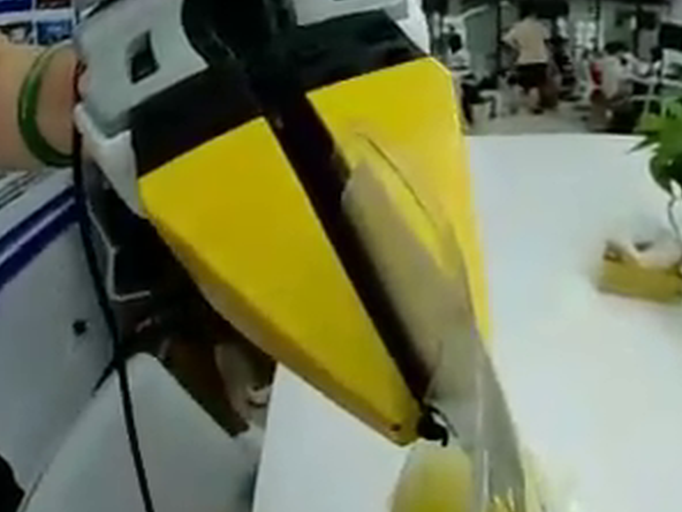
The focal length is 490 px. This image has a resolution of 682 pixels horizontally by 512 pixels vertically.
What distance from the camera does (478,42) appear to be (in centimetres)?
552.9

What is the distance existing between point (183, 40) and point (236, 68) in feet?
0.076

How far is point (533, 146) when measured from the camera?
1.516 meters

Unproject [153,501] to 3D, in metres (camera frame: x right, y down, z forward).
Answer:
(-0.170, 0.187, 0.349)

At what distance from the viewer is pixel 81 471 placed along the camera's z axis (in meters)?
0.311

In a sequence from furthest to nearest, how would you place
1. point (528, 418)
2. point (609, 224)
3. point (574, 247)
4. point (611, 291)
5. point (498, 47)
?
point (498, 47) → point (609, 224) → point (574, 247) → point (611, 291) → point (528, 418)

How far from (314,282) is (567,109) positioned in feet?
19.675

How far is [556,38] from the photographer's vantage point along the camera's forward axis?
524.5cm

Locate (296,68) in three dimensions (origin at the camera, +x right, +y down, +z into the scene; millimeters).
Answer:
(-9, -32, 78)

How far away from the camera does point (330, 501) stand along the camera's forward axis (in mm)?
404

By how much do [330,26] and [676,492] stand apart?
17.65 inches

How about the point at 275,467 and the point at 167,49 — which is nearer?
the point at 167,49

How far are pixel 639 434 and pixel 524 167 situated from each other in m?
1.017

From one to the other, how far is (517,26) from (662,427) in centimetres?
606.1

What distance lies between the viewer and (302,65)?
0.078 meters

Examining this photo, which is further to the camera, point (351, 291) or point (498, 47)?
point (498, 47)

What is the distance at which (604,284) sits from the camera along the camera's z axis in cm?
63.2

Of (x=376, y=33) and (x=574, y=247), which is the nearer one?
(x=376, y=33)

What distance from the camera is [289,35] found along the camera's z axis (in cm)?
8.5

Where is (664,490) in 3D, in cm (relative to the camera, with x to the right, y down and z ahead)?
(27.8, 20.4, 32.1)

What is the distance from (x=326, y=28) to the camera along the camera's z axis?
8.5cm

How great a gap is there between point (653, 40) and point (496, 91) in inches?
82.55

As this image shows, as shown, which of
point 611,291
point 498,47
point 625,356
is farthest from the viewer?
point 498,47
